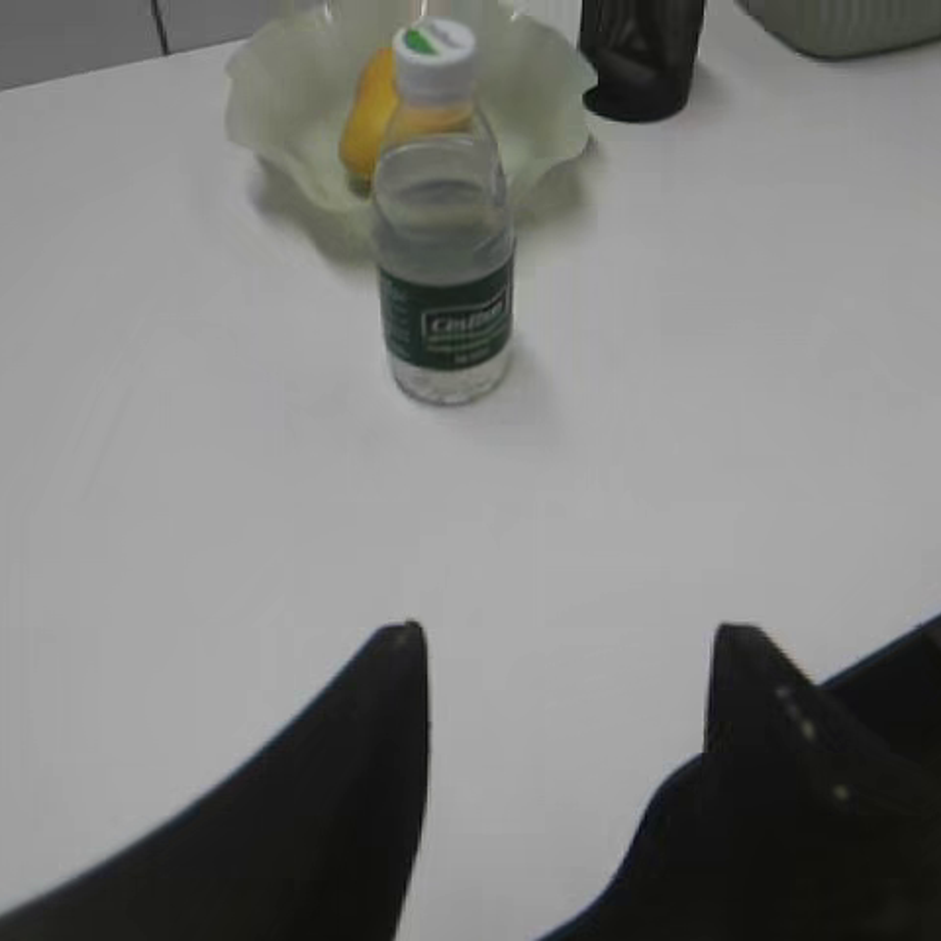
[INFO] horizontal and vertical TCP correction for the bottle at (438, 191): 47 millimeters to the left; 30 millimeters up
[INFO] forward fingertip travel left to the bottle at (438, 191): 289 millimeters
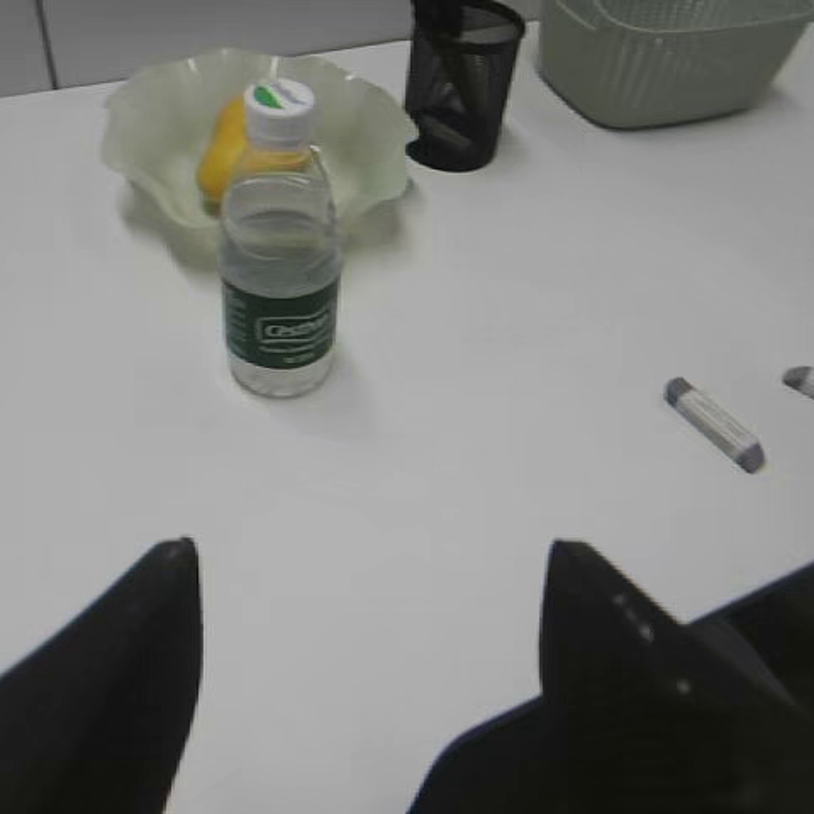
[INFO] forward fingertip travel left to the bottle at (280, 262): 288 millimeters
